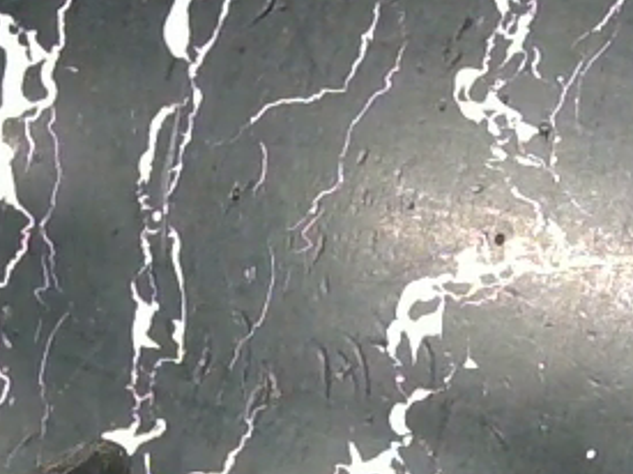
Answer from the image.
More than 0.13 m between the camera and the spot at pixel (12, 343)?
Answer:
Yes.
